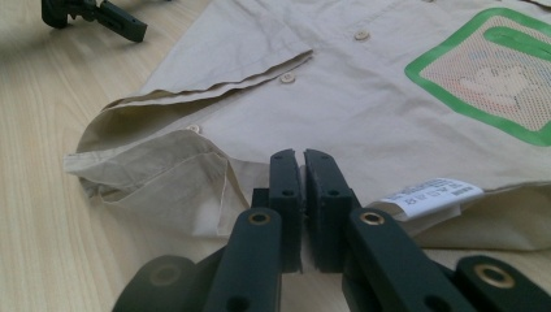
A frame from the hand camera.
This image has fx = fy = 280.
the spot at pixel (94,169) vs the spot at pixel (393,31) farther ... The spot at pixel (393,31)
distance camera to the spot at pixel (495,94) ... 17.2 centimetres
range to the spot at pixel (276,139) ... 17.5 centimetres
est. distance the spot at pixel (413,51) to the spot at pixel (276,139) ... 12.4 centimetres
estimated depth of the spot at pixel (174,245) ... 13.5 centimetres
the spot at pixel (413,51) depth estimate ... 20.5 centimetres
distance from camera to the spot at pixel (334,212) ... 7.6 centimetres
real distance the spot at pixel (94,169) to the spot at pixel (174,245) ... 7.2 centimetres
